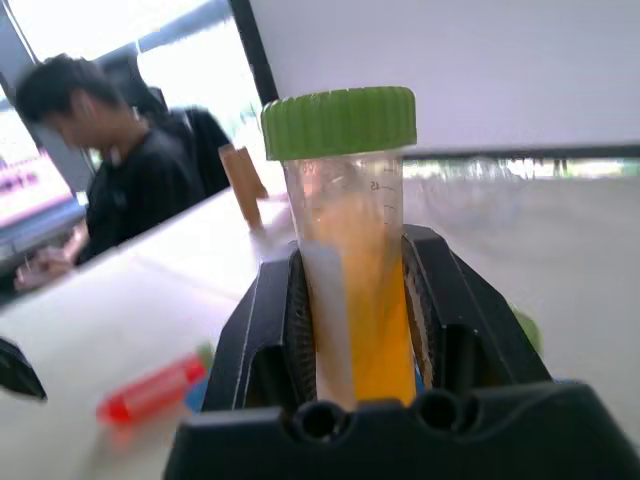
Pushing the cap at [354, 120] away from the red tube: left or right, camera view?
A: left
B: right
B
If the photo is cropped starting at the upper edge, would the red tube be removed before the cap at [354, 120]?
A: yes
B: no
B
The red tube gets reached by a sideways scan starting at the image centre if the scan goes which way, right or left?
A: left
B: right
A
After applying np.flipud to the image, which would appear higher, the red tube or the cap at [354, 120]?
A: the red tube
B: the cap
A
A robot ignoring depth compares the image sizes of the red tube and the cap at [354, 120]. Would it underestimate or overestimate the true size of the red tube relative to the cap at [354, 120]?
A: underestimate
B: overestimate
A
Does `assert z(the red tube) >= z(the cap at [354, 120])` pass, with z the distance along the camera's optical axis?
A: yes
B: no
A
